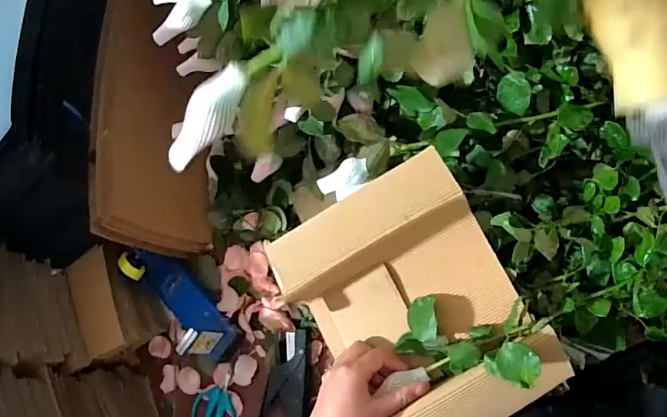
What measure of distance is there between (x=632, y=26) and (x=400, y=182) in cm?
27.7

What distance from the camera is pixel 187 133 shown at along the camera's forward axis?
0.311 metres

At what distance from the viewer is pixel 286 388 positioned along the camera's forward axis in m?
0.619

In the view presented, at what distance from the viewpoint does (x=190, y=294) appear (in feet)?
2.277

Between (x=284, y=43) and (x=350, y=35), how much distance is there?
0.158 feet

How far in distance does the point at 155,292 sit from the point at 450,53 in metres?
0.580

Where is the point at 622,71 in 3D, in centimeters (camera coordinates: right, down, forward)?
(19.7, -9.8, 27.4)

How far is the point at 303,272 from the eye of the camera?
0.484m

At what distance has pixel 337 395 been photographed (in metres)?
0.418

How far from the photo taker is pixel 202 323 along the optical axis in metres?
0.659

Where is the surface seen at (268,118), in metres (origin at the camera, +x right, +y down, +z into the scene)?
(-0.042, -0.054, 0.286)

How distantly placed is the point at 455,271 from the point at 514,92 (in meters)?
0.242

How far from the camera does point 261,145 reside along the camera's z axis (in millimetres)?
284

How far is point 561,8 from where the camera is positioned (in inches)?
11.70

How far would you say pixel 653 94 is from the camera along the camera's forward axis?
26.2 cm

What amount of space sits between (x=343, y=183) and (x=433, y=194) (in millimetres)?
181

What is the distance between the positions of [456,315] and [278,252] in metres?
0.202

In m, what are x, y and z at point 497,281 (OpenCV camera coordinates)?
(0.169, 0.078, 0.469)
